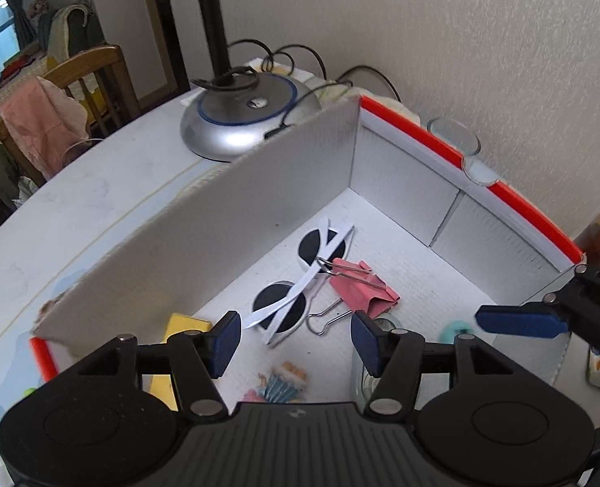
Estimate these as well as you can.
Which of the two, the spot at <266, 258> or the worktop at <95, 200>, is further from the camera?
the worktop at <95, 200>
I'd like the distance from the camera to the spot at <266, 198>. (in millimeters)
approximately 219 mm
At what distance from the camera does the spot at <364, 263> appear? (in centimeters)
approximately 26.3 cm
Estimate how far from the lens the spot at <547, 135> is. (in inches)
approximately 11.4 in
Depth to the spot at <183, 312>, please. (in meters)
approximately 0.224 m
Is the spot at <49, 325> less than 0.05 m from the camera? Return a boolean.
false
